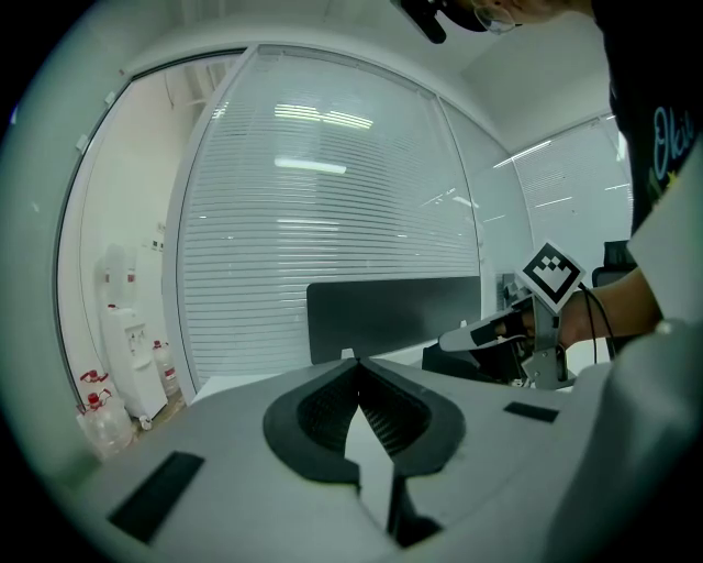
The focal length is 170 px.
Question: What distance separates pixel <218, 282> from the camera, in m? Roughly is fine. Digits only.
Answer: 0.38

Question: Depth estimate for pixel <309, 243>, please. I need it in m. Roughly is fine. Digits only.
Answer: 0.48

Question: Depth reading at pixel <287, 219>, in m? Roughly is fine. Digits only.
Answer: 0.45

